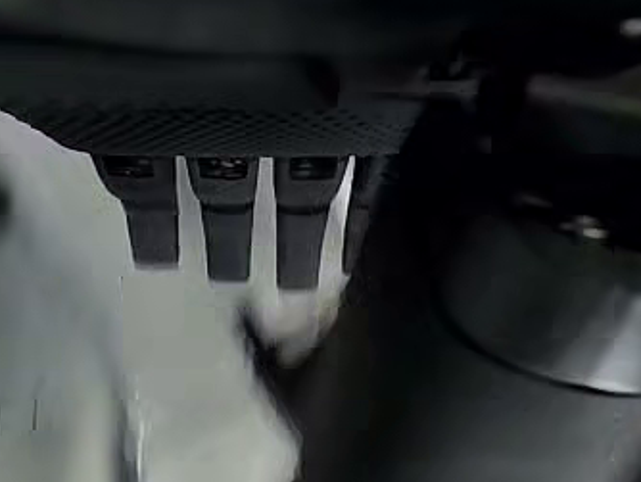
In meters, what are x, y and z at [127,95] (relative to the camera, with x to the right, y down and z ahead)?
(-0.022, -0.016, 0.065)

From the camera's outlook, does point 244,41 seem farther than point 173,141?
No

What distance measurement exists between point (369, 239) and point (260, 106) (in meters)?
0.020

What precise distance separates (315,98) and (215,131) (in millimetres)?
22

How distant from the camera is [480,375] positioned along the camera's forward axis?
6.2 cm

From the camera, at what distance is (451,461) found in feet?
0.222

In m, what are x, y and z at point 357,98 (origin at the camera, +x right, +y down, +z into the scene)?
(0.004, -0.016, 0.068)

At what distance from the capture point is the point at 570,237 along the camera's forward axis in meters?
0.055

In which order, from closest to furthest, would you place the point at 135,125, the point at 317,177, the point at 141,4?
1. the point at 141,4
2. the point at 135,125
3. the point at 317,177

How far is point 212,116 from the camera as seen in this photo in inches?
3.09

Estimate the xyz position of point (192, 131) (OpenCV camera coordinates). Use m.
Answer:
(-0.019, -0.016, 0.084)

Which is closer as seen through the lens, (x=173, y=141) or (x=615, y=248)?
(x=615, y=248)

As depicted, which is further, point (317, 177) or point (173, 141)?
point (317, 177)

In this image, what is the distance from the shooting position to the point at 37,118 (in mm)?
79

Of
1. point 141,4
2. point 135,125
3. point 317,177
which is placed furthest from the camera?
point 317,177

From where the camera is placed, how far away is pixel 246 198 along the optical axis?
0.148 meters

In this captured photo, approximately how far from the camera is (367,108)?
0.233 feet

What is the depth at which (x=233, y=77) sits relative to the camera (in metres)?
0.062

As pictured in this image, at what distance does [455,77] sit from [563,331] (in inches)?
1.07

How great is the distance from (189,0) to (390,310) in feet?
0.124

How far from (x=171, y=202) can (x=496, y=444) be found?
0.344 feet

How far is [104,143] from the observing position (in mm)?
89

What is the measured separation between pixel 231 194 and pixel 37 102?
7.7 cm
